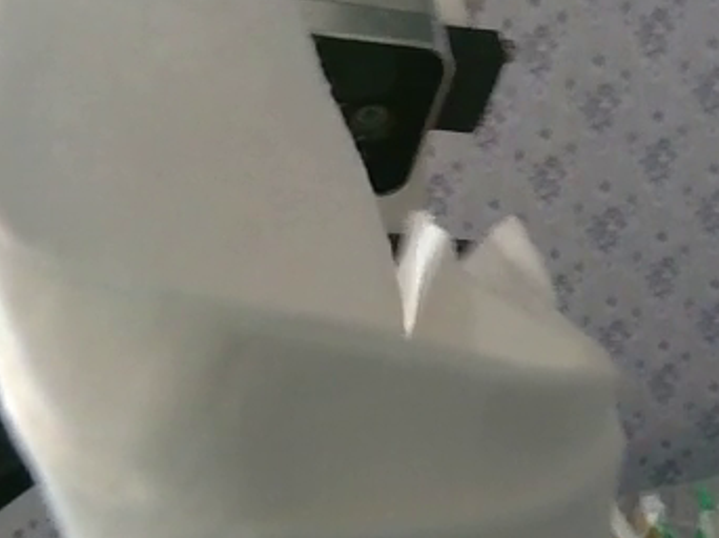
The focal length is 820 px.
Input: Let me know the depth of the point at 686,339. A rough figure will do. Use a full sentence.
Output: Relative to the camera, the point at 686,339 sits at a depth of 90 centimetres.
Input: What distance separates the point at 505,131 from the camera? A rough figure will do. Use a full sentence.
Output: From the viewpoint of this photo, the point at 505,131 is 80 centimetres away.
Input: For this image, determine the depth of the point at 680,452. A rough figure will do. Use a full sentence.
Output: By my estimate, the point at 680,452 is 96 centimetres from the camera.
